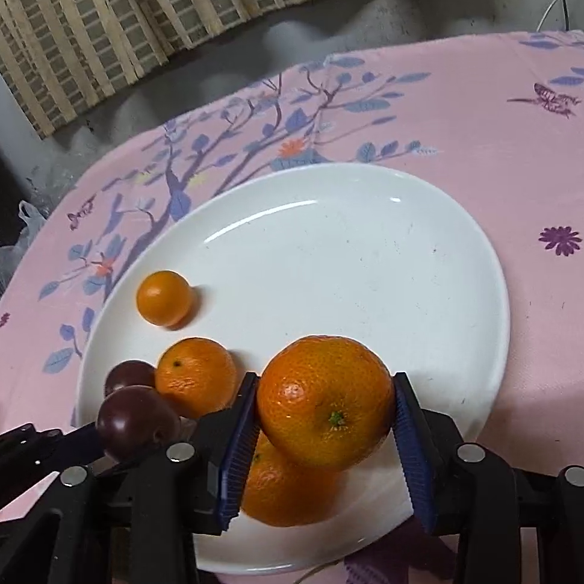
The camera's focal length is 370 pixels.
### Edge to edge, how wide is the small orange at (325, 394)?
About 4.1 centimetres.

### Which one is farther, camera-wise: the small orange at (325, 394) or the white oval plate?
The white oval plate.

